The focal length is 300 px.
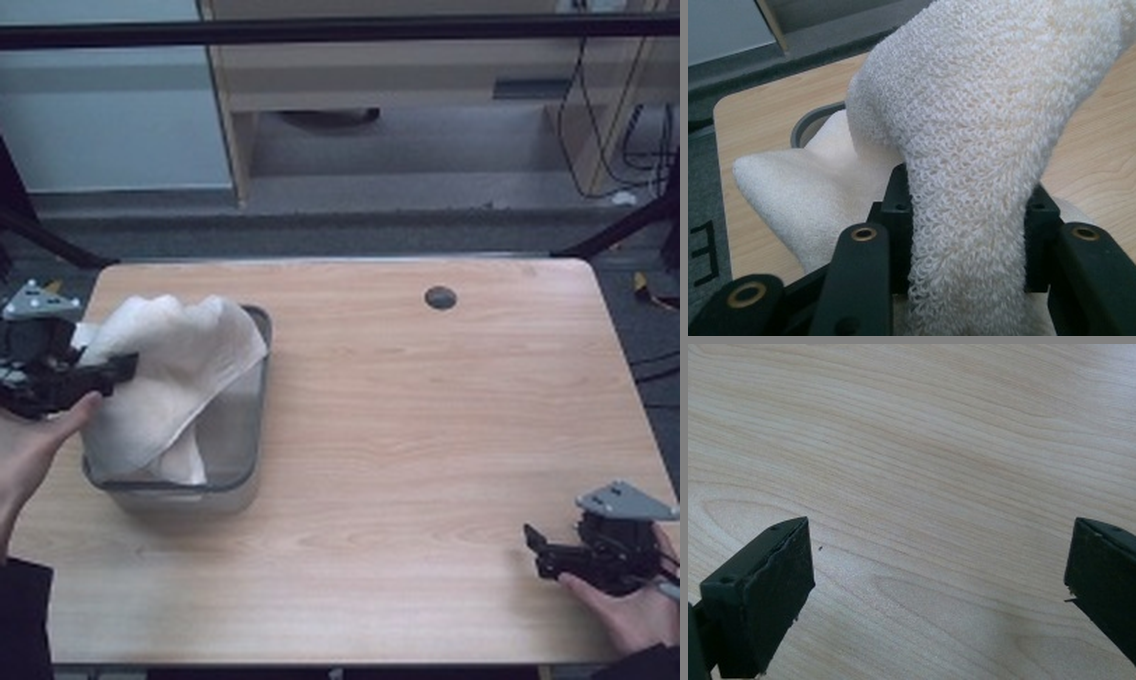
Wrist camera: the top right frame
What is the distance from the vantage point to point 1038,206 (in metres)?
0.081

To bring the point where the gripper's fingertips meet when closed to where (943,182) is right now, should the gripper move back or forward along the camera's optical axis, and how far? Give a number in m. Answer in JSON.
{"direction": "back", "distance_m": 0.032}

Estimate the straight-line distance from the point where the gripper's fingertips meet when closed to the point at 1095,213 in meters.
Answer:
0.301

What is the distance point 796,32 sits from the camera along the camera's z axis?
150.2 centimetres

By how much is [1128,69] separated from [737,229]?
0.584 meters

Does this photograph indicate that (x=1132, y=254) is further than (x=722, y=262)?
No

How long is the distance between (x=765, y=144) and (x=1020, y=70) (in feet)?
1.334

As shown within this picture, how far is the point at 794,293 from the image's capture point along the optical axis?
68 millimetres

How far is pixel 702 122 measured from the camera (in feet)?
4.010

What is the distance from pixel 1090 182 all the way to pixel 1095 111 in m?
0.119

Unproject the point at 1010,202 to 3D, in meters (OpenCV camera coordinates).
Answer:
(0.025, 0.009, 0.077)

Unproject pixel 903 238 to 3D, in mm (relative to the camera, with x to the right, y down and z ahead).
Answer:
(-2, 19, 81)

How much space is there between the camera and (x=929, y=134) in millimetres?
85

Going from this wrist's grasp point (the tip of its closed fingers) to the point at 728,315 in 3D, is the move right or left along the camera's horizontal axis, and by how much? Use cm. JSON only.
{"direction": "left", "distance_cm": 4.7}

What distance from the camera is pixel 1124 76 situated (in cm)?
44.3

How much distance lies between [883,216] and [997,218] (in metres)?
0.030

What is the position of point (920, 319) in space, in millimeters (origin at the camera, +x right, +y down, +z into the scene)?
(2, 39, 78)

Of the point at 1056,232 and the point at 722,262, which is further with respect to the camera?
the point at 722,262

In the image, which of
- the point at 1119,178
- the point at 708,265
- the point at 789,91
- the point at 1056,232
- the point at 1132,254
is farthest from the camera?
the point at 708,265

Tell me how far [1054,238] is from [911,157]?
44mm

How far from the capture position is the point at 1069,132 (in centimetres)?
39.7

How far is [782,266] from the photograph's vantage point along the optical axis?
332 millimetres

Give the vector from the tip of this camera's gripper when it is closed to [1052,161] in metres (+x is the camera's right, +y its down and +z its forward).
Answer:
(0.163, -0.016, 0.263)

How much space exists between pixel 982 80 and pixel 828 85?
425 millimetres

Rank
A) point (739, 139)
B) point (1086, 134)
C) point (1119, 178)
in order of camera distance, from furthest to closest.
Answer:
point (739, 139) > point (1086, 134) > point (1119, 178)

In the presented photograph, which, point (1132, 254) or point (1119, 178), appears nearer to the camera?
point (1132, 254)

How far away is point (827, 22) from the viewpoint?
1534mm
